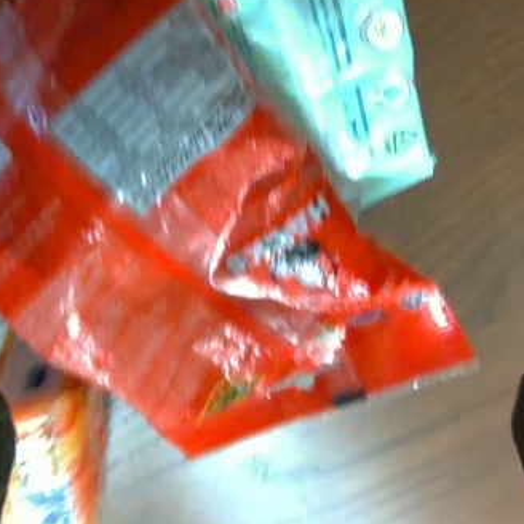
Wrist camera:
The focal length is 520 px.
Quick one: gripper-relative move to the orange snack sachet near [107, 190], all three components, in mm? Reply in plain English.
The arm brings its fingertips to the orange snack sachet near [107, 190] by translating the gripper 34 millimeters left, 31 millimeters up and 42 millimeters forward.
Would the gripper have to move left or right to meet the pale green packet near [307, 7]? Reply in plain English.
With the gripper as reference, the pale green packet sits to the right.
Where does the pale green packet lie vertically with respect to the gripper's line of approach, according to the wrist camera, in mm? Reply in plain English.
The vertical component of the pale green packet's offset from the gripper axis, in the wrist image, is 70 millimeters up.
